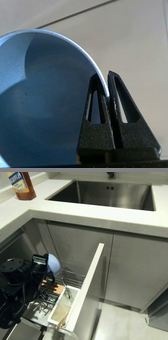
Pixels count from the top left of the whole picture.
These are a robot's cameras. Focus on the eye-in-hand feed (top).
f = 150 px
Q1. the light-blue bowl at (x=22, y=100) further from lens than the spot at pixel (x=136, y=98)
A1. No.

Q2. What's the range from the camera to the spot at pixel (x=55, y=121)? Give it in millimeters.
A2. About 179 mm.

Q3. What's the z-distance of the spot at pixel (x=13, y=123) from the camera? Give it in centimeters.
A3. About 17.1 cm.

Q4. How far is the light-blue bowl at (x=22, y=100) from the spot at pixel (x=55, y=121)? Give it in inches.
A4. About 1.8 in.

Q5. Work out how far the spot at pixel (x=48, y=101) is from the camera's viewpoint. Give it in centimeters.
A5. About 18.0 cm.

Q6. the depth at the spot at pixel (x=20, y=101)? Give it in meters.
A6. About 0.175 m.

